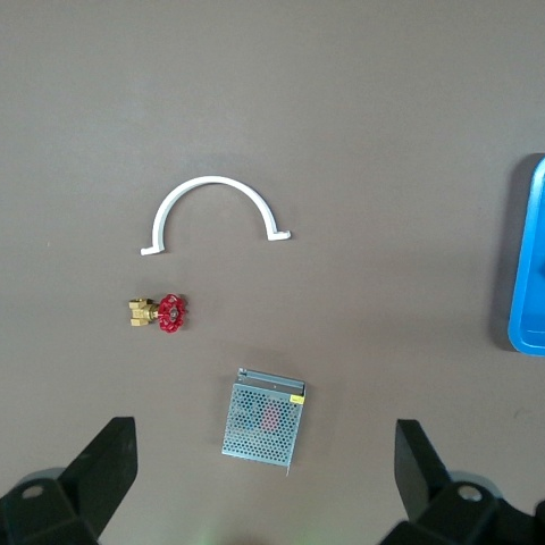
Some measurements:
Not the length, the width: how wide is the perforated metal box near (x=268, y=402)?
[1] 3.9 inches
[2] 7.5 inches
1
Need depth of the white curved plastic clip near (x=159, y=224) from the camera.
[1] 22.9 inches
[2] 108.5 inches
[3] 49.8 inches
1
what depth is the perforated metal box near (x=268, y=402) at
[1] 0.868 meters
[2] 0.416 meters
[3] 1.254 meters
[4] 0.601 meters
4
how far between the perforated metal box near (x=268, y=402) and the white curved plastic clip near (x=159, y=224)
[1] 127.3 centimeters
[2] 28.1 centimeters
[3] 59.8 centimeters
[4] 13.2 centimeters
2
